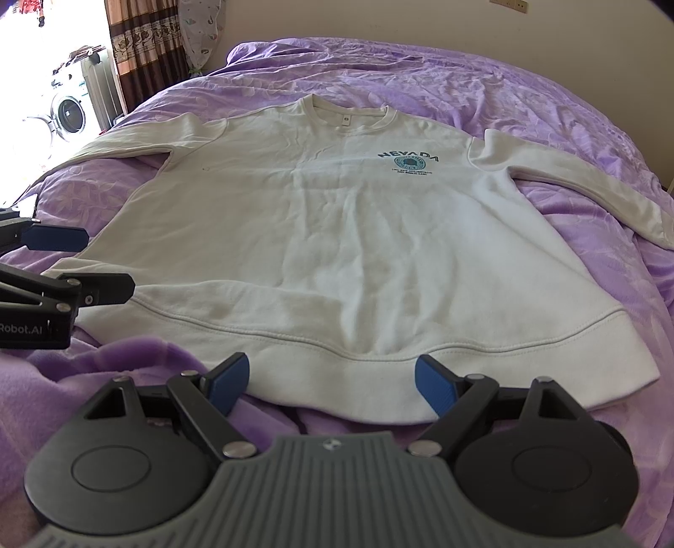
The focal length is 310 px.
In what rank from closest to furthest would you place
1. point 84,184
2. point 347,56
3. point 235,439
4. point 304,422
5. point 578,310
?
point 235,439 < point 304,422 < point 578,310 < point 84,184 < point 347,56

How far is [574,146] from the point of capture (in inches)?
18.42

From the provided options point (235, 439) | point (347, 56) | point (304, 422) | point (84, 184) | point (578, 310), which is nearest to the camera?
point (235, 439)

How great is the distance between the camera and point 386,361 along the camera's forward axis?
0.548 ft

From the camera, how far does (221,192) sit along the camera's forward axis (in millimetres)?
378

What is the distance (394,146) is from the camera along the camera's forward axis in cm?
48.2

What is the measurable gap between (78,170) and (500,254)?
550 millimetres

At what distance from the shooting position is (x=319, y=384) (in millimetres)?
149

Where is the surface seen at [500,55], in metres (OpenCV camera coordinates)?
(1.044, -1.427, 1.378)

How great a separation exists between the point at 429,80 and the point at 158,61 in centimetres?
152.0

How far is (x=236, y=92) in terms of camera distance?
1.988ft

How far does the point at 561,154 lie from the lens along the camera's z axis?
1.393ft

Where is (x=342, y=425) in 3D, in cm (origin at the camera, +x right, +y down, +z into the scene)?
(0.4, 6.7, 14.0)

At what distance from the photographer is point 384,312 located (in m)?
0.22

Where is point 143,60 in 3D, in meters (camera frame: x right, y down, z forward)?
(-1.035, -1.213, 1.158)

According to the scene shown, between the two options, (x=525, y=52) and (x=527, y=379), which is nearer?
(x=527, y=379)

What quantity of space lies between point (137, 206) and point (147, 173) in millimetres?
104

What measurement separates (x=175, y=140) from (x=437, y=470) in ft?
1.87

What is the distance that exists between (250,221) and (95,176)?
262mm

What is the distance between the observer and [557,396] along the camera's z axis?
70 millimetres

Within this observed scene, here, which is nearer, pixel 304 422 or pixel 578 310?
pixel 304 422

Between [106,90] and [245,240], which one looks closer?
[245,240]

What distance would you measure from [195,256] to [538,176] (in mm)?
453
